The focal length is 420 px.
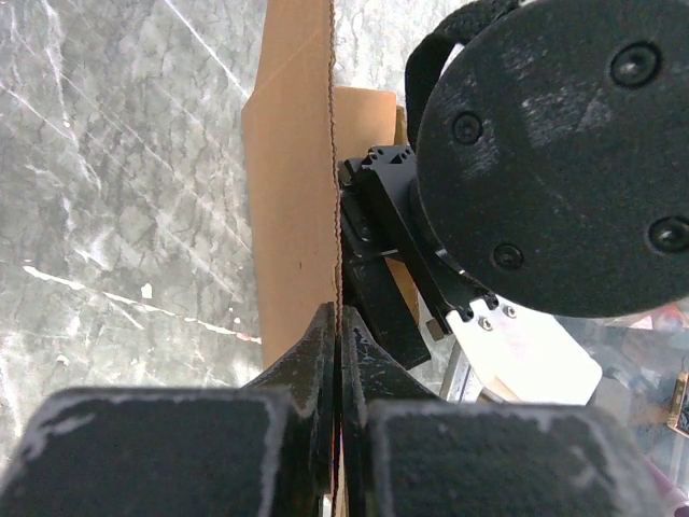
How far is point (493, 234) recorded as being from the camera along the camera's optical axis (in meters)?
0.085

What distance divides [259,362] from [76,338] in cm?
11.2

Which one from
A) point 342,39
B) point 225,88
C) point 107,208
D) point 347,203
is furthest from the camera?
point 342,39

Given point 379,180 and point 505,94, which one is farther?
point 379,180

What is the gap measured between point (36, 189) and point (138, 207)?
0.052 metres

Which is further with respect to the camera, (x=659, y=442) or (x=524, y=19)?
(x=659, y=442)

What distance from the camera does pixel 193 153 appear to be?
0.891 feet

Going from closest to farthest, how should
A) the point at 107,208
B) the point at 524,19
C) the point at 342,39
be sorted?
the point at 524,19, the point at 107,208, the point at 342,39

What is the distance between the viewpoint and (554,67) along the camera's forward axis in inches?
2.60

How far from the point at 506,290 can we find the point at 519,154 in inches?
1.14

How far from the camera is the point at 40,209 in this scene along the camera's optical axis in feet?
0.765

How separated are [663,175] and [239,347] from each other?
0.263 metres

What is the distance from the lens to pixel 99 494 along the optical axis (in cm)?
3.5

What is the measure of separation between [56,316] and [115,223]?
0.062 m

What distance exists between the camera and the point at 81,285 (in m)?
0.243

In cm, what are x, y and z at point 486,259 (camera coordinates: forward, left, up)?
(8.9, -3.0, 0.0)

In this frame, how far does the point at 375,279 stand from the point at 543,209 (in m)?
0.113

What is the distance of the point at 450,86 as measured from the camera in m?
0.077

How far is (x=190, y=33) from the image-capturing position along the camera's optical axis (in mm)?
269

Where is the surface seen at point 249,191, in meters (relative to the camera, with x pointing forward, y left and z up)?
(0.282, 0.063, 0.047)

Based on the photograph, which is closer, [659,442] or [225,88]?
[225,88]

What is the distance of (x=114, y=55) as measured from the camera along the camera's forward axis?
0.249 m

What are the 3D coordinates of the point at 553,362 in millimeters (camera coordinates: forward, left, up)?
(172, -86, -41)
